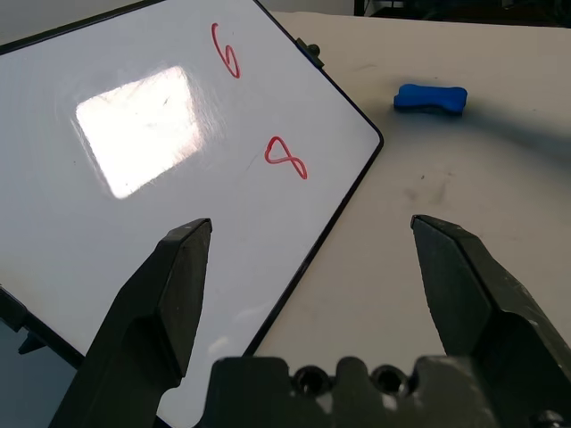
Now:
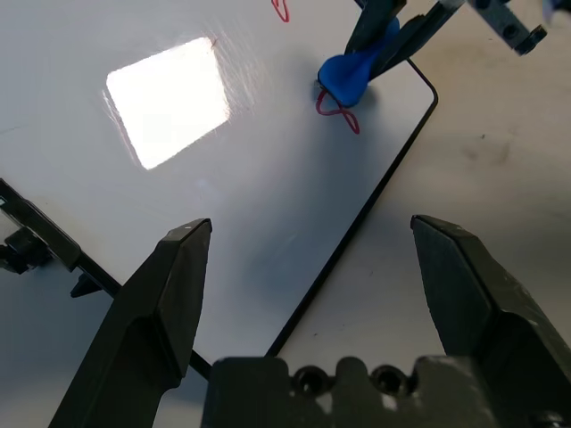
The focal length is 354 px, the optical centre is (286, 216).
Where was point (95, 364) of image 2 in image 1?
on the gripper
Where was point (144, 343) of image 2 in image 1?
on the gripper
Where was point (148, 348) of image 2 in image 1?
on the gripper
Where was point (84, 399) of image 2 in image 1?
on the gripper
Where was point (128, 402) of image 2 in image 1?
on the gripper
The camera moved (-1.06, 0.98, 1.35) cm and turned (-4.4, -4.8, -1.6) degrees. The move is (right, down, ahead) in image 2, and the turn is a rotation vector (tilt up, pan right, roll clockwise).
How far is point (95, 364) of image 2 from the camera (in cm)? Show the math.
Same point in image 1: it moves with the camera, so can't triangulate
Estimated depth ≈ 6.5 cm
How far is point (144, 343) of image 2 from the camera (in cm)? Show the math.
Same point in image 1: it moves with the camera, so can't triangulate
Estimated depth ≈ 7.6 cm
